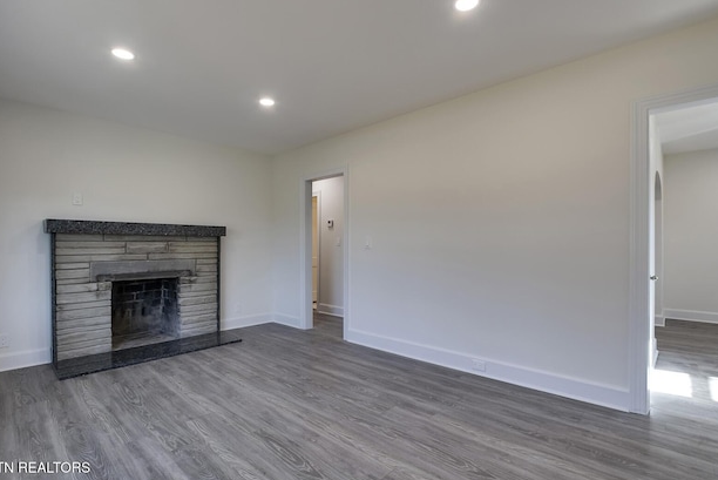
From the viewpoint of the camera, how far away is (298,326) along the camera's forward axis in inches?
196

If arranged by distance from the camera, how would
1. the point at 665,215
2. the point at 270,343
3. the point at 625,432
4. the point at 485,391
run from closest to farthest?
the point at 625,432 < the point at 485,391 < the point at 270,343 < the point at 665,215

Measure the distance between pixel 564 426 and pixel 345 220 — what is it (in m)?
2.96

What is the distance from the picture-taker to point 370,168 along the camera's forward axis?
4070 millimetres

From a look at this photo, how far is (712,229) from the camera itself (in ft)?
17.3

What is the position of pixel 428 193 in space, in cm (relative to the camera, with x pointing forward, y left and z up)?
(352, -71, 48)

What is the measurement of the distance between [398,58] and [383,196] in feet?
5.26

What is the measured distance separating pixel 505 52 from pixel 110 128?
161 inches

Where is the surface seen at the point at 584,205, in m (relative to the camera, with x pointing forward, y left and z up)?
(2.58, -1.68, 0.25)

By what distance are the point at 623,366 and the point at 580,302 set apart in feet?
1.61

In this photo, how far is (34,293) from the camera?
3452 mm

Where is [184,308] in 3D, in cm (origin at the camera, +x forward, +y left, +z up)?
(441, 221, -86)

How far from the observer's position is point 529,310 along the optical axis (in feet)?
9.30

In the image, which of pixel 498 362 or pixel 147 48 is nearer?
pixel 147 48

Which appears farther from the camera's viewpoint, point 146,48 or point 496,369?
point 496,369

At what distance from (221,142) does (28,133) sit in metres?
1.94

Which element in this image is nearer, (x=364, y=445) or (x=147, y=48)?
(x=364, y=445)

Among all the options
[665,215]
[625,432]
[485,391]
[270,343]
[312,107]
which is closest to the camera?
[625,432]

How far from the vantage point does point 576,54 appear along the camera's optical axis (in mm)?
2529

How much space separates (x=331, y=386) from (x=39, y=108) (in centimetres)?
394

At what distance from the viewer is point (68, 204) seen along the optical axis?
3657 millimetres

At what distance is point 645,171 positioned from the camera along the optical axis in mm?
2349

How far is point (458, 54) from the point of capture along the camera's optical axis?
99.5 inches
